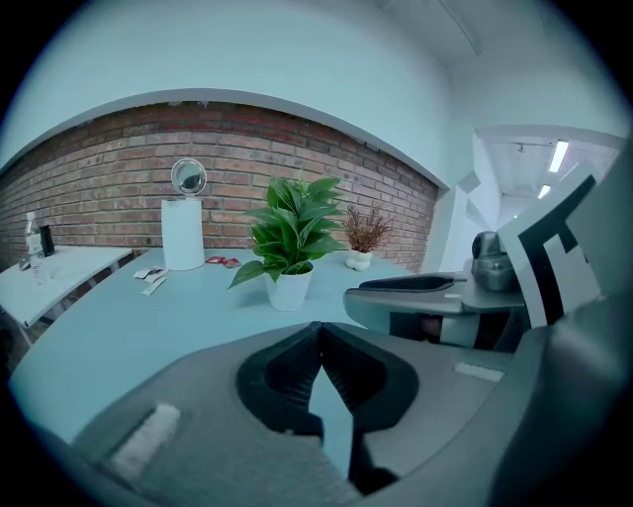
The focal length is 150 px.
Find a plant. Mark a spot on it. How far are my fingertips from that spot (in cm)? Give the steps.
Where the fingertips would meet: at (328, 320), depth ≈ 11.0 cm
Plant: at (291, 231), depth ≈ 23.0 cm
Ahead = object depth - fingertip depth = 23.0 - 11.0 = 12.0 cm
Right of the fingertips ≈ -5.0 cm
Down from the fingertips ≈ -8.5 cm
Straight-line distance = sqrt(ahead^2 + right^2 + down^2) = sqrt(12.0^2 + (-5.0)^2 + (-8.5)^2) = 15.5 cm
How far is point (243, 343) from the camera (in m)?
0.069
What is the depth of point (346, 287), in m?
0.437
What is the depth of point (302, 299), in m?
0.310
